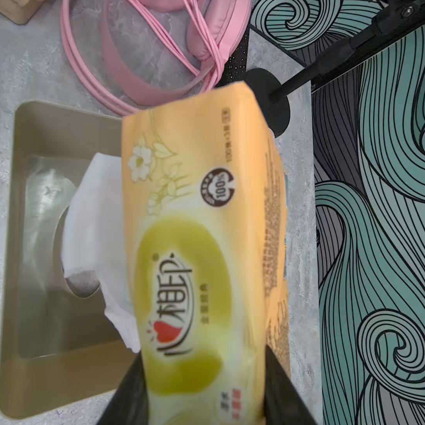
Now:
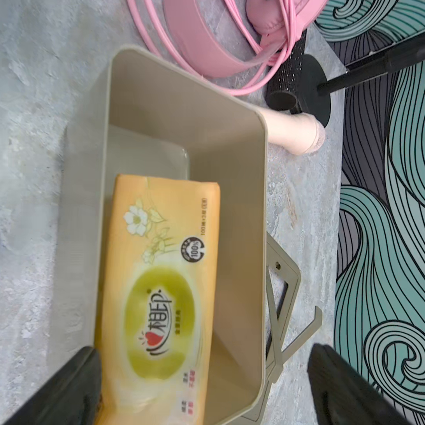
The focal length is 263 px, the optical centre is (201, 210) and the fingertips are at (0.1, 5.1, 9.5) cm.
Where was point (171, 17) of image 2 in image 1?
[109, 65]
